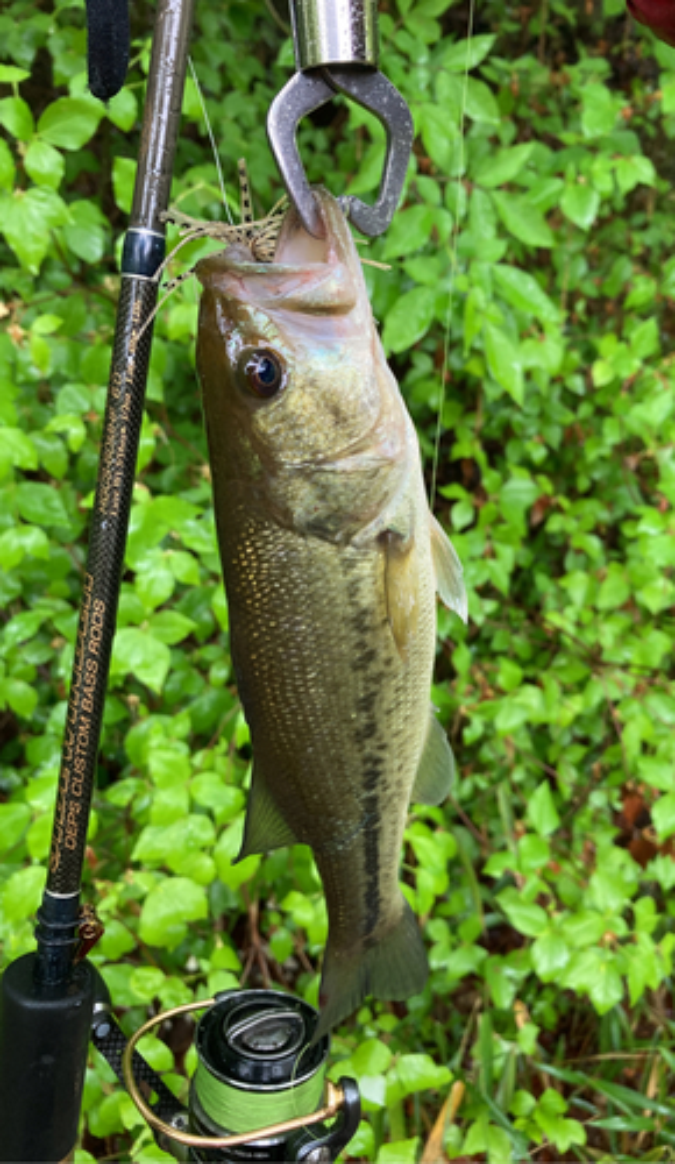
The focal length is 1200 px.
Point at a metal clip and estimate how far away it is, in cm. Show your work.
Position in the image: (317, 96)
Opposite edges: (320, 68), (371, 236)
Size in pixels = sqrt((371 - 320)^2 + (236 - 68)^2) = 176 px
True size ≈ 6.5 cm
Depth = focal length * true size / size in pixels = 1200 * 6.5 / 176 = 44.3 cm
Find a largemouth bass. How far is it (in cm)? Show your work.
Position in the image: (324, 583)
Opposite edges: (289, 213), (380, 995)
Size in pixels = sqrt((380 - 289)^2 + (995 - 213)^2) = 787 px
True size ≈ 34.5 cm
Depth = focal length * true size / size in pixels = 1200 * 34.5 / 787 = 52.6 cm
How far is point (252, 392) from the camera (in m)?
0.52
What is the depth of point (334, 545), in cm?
52.7
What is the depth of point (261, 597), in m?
0.51
